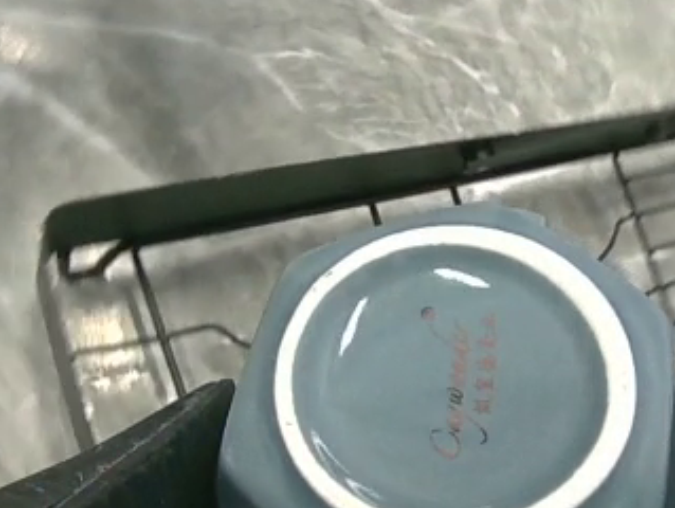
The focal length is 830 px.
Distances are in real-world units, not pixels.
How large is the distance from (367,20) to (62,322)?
0.18 meters

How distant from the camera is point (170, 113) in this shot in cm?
34.3

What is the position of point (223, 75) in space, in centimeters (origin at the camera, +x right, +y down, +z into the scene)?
(-4.4, -7.2, 35.4)

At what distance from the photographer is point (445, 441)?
10.4 cm

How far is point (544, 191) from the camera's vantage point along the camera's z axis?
1.273ft

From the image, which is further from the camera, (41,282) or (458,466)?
(41,282)

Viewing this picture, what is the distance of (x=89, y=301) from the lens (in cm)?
31.4

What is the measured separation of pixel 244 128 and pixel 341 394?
254 millimetres

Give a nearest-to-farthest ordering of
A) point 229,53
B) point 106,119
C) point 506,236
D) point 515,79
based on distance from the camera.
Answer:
point 506,236 → point 106,119 → point 229,53 → point 515,79

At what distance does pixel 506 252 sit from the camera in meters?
0.12

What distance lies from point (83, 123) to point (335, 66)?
0.11m

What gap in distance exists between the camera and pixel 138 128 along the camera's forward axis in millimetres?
337

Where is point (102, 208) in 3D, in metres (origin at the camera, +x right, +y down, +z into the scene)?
(-0.066, -0.013, 0.254)

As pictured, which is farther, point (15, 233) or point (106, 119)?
point (106, 119)

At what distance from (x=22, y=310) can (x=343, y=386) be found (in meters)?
0.22

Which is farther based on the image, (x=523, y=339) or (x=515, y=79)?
(x=515, y=79)

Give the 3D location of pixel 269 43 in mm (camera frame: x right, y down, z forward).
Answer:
(-27, -88, 365)

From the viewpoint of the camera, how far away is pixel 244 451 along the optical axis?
10.9 centimetres

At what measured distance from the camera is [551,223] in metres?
0.38

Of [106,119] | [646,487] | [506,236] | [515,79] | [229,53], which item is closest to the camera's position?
[646,487]

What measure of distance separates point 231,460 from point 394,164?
193 millimetres

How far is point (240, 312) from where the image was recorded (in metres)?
0.33

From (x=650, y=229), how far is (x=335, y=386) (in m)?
0.33
